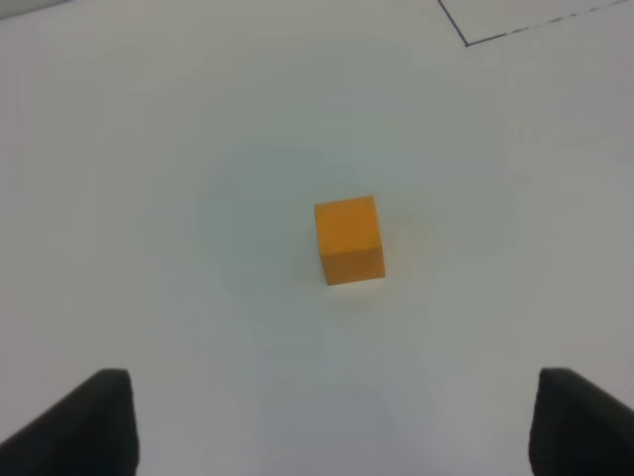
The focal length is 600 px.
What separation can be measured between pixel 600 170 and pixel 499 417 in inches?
7.88

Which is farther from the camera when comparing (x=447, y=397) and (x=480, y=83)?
(x=480, y=83)

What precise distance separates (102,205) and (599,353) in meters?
0.361

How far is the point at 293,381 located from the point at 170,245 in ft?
0.473

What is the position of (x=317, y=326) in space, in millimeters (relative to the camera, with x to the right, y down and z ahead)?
(-3, 53, 378)

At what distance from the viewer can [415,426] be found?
332mm

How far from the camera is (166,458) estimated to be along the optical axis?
0.342 m

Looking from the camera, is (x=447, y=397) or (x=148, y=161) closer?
(x=447, y=397)

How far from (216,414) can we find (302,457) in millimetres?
58

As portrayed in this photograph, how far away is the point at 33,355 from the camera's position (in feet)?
1.295

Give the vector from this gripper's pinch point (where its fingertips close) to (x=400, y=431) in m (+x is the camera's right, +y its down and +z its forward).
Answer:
(0.040, 0.074, 0.208)

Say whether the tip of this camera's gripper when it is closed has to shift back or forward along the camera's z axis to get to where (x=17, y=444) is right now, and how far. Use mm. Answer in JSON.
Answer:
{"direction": "back", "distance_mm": 33}

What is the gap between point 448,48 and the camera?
0.525 meters

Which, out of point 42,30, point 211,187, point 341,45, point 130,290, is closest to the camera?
point 130,290

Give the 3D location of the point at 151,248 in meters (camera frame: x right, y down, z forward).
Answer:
(-0.124, 0.005, 0.436)

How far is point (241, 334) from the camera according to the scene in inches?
15.04

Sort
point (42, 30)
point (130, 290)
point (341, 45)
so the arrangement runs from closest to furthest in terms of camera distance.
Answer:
point (130, 290), point (341, 45), point (42, 30)

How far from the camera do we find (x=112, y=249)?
0.440 m

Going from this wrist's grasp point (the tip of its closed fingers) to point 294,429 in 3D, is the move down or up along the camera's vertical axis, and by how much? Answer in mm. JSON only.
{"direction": "down", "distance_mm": 76}

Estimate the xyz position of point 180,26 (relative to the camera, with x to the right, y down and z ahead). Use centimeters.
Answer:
(-14.0, -21.2, 59.6)

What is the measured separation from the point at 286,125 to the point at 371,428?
26.2cm

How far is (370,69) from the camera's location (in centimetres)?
52.2

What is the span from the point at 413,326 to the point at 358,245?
6.2cm

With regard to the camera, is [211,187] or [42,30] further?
[42,30]

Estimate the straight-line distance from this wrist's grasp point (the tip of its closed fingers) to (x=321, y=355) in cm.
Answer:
24.5

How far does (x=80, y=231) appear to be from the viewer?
454 mm

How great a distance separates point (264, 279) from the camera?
0.405m
